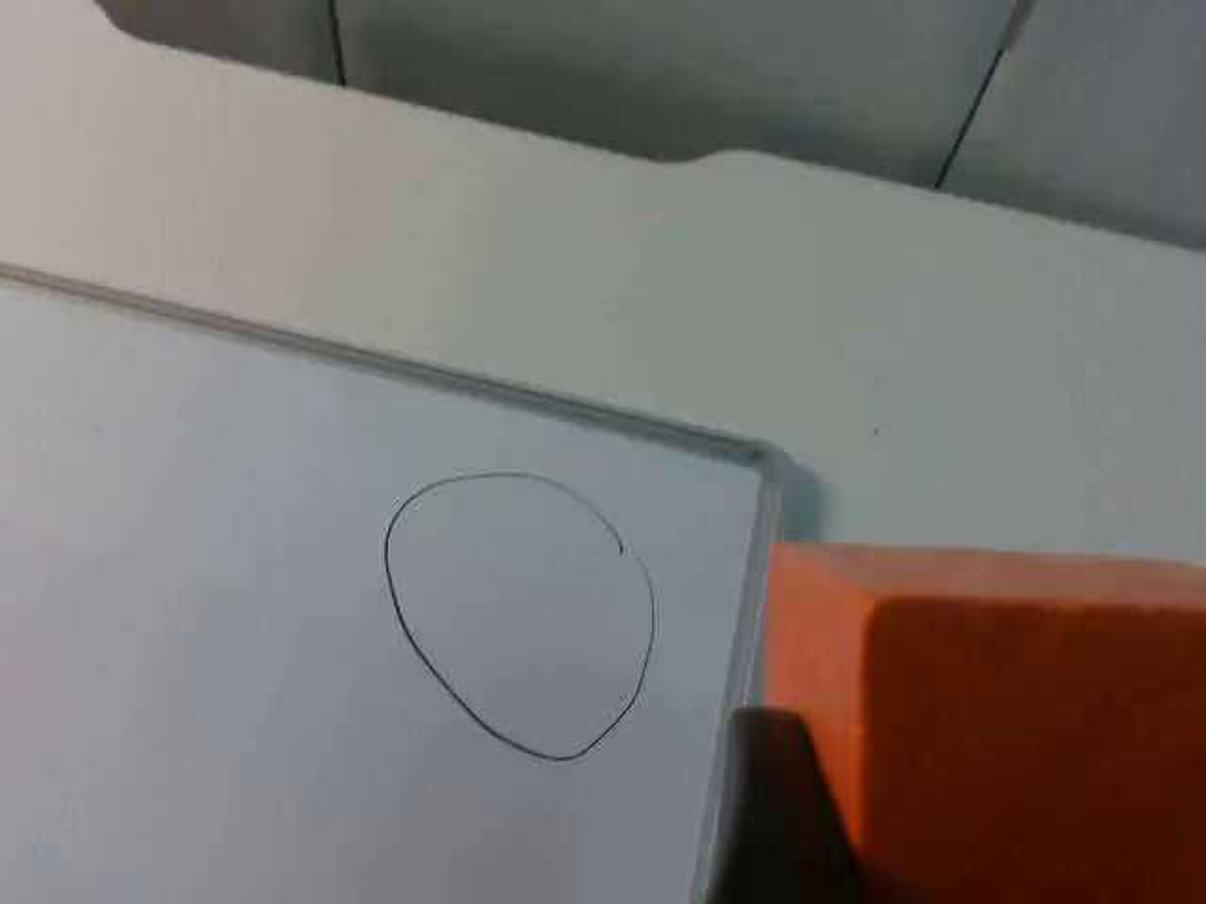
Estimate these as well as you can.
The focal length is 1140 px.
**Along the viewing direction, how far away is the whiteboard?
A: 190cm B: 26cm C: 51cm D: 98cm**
C

